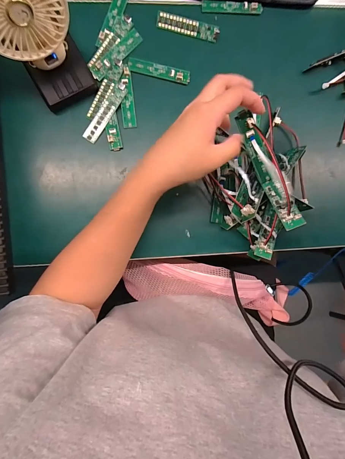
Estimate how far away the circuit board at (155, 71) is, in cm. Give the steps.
Edge pixels: (127, 63), (190, 79)
True size ≈ 8.6 cm
Size in pixels = √((190 − 127)² + (79 − 63)²) = 65 px
Focal length ≈ 250 px
Distance from the camera = focal length × true size / size in pixels = 250 × 8.6 / 65 = 33.1 cm
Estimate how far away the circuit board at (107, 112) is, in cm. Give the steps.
Edge pixels: (122, 82), (89, 142)
True size ≈ 9.0 cm
Size in pixels = √((122 − 89)² + (142 − 82)²) = 68 px
Distance from the camera = focal length × true size / size in pixels = 250 × 9.0 / 68 = 33.1 cm
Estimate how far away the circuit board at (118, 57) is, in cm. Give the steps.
Edge pixels: (92, 74), (140, 35)
True size ≈ 8.1 cm
Size in pixels = √((140 − 92)² + (74 − 35)²) = 62 px
Distance from the camera = focal length × true size / size in pixels = 250 × 8.1 / 62 = 32.7 cm
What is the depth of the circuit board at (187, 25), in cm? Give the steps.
Edge pixels: (157, 18), (218, 35)
True size ≈ 8.7 cm
Size in pixels = √((218 − 157)² + (35 − 18)²) = 63 px
Distance from the camera = focal length × true size / size in pixels = 250 × 8.7 / 63 = 34.5 cm
